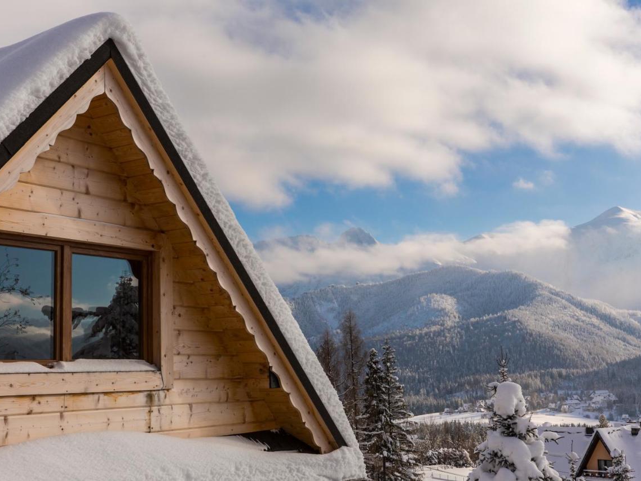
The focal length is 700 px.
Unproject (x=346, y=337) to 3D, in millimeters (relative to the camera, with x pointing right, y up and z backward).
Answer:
(1608, -6016, -43283)

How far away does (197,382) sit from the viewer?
18.7 ft

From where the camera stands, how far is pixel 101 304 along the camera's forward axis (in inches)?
206

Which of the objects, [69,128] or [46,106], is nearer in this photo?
[46,106]

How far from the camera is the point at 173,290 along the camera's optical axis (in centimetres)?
560

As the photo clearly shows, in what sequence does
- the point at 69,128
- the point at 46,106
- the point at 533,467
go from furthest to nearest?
the point at 533,467 > the point at 69,128 > the point at 46,106

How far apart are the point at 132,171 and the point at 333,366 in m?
36.5

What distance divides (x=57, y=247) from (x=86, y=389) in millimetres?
1022

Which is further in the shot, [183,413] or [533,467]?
[533,467]

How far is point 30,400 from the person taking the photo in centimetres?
460

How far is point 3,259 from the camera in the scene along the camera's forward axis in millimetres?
4700

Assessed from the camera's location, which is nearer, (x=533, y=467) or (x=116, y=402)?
(x=116, y=402)

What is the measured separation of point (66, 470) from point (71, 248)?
1.56 meters

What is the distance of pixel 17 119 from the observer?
3.88 meters

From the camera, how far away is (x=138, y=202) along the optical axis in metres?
5.41

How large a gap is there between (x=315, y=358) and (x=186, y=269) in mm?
1270

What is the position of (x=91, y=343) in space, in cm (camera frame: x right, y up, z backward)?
(-168, -75, -513)

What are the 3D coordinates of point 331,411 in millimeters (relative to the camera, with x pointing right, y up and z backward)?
(89, -1425, -5801)

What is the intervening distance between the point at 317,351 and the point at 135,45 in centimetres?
3912

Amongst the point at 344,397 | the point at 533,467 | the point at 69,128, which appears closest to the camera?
the point at 69,128

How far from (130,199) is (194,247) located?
615 mm

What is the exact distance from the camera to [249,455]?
18.0 feet

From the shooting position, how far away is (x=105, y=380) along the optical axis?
5.01m
